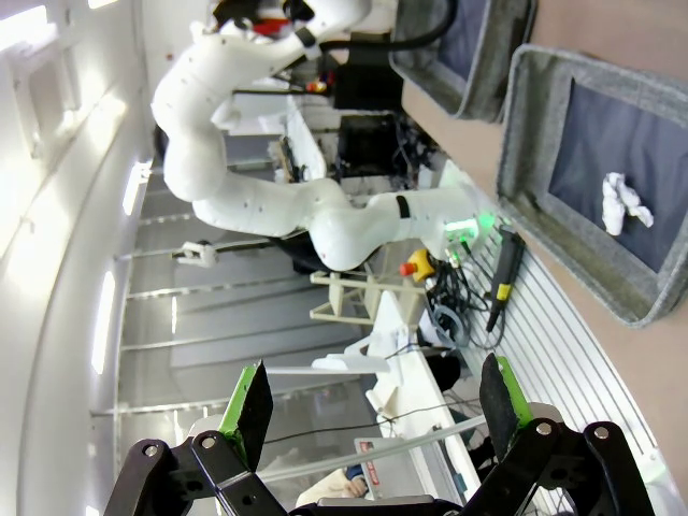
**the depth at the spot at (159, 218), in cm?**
421.4 cm

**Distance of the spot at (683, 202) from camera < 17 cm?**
no

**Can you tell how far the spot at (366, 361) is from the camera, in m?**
1.018 m

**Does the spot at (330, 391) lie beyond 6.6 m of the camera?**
no

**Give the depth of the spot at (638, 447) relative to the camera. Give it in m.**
0.441 m

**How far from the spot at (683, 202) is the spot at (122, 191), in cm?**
474.2 cm

